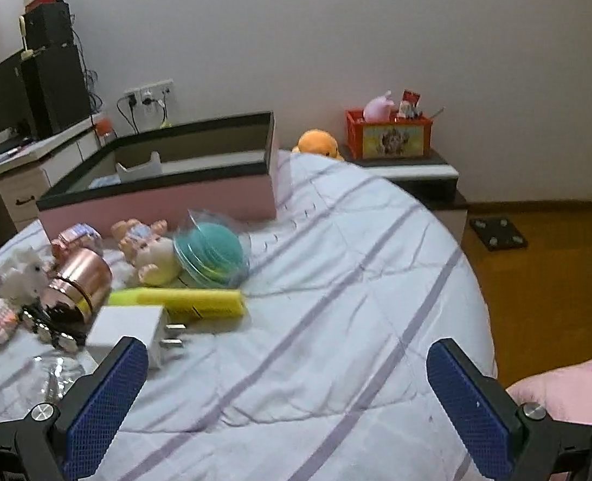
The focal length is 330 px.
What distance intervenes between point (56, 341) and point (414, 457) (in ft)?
0.795

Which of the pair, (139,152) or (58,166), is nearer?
(139,152)

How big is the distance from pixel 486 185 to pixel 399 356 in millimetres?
1729

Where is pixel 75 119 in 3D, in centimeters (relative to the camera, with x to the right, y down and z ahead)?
(-94.1, -52.6, 113.8)

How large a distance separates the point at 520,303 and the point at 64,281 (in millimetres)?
1378

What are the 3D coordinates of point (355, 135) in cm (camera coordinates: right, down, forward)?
(23.1, -40.2, 123.0)

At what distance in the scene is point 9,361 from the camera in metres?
0.177

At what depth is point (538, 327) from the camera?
3.148 ft

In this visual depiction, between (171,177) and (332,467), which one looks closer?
(332,467)

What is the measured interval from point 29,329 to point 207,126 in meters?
0.390

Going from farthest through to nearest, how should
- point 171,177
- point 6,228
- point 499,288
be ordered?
1. point 6,228
2. point 499,288
3. point 171,177

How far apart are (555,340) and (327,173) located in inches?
43.81

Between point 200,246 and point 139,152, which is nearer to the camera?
point 200,246

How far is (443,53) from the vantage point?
1217mm

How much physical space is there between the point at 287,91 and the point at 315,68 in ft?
0.520

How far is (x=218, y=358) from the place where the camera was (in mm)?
187

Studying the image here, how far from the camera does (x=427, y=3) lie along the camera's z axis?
1.093 meters

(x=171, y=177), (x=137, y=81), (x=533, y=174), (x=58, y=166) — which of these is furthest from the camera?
(x=533, y=174)

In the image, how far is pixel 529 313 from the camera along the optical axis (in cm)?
102.4

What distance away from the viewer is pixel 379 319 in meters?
0.201

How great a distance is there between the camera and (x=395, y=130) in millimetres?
1208

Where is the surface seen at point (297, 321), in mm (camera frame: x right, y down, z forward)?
(1, 51, 207)

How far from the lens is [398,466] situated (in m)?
0.121
